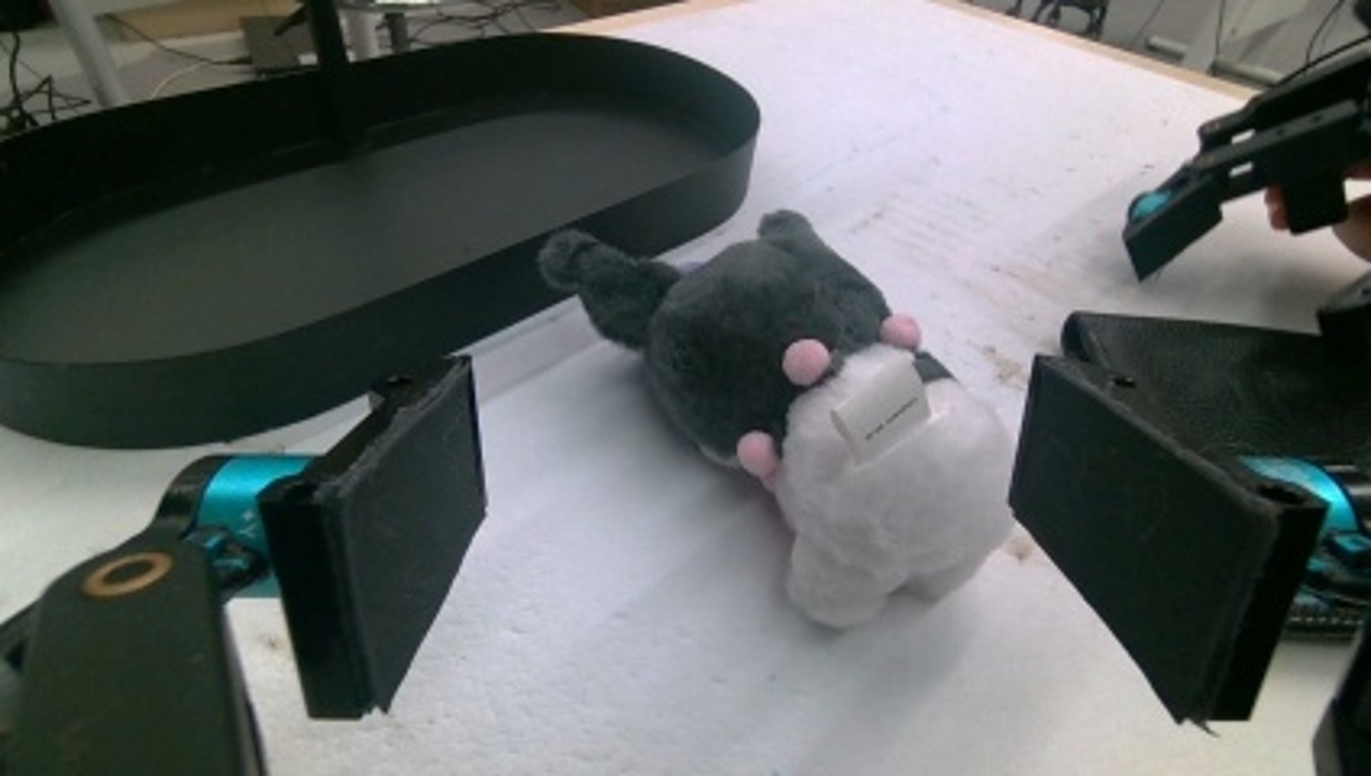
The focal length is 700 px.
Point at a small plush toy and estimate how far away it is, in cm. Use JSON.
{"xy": [803, 389], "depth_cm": 15.8}
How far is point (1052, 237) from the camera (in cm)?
30.7
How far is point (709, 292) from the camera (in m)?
0.17
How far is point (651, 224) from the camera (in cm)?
25.2
